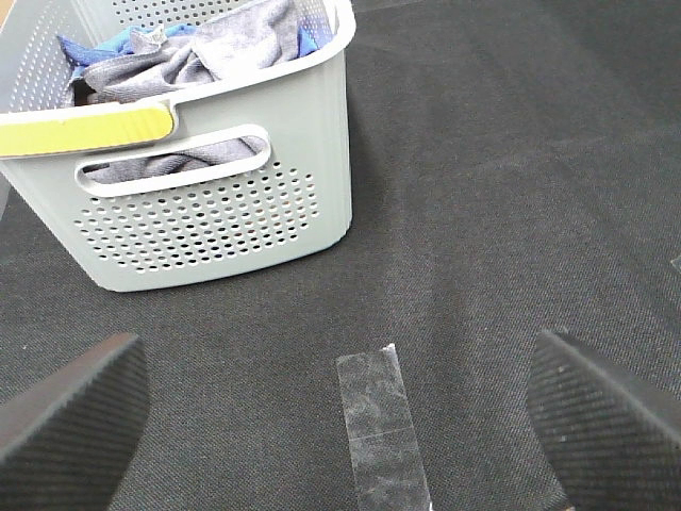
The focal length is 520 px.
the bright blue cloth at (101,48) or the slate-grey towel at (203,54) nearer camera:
the slate-grey towel
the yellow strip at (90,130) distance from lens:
11.7 in
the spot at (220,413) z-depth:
14.7 in
